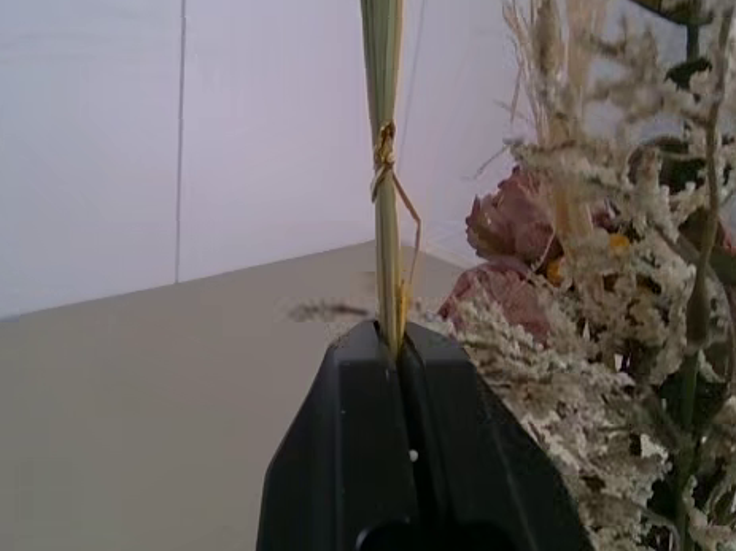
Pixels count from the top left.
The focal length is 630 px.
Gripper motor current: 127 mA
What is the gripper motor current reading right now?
The gripper motor current is 127 mA.
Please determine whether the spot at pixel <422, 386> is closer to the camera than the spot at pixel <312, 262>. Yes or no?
yes
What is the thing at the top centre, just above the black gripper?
It is a bundle of pale green and yellow straw-like stalks tied together with a strand.
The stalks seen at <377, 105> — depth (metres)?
As far as I can tell, the stalks seen at <377, 105> are 0.089m from the camera.
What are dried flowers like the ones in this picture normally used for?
They are normally used as decoration, such as in a bouquet or a vase.
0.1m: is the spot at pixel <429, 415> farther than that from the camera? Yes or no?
no
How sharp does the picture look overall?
Rather soft and a bit grainy.
